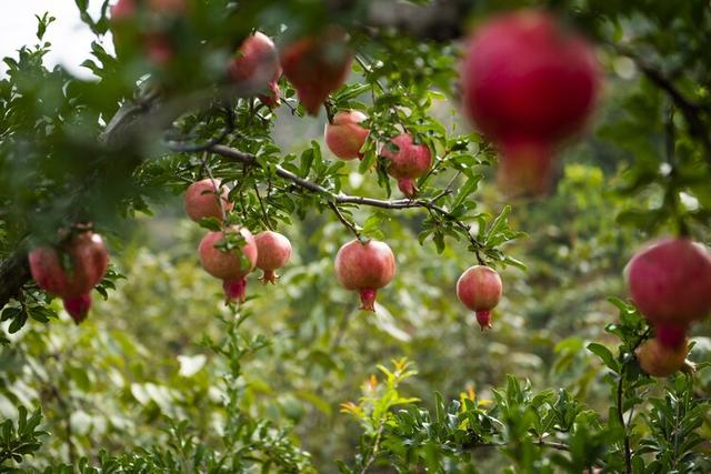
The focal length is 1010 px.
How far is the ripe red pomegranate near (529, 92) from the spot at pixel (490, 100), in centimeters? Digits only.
2.7
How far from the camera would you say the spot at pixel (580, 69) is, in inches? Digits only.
26.8
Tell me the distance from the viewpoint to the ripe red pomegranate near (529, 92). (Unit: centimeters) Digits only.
67.5
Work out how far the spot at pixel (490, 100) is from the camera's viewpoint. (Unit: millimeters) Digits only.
686
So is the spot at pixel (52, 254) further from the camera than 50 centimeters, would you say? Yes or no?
yes
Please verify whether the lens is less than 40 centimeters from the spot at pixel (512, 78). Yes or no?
no
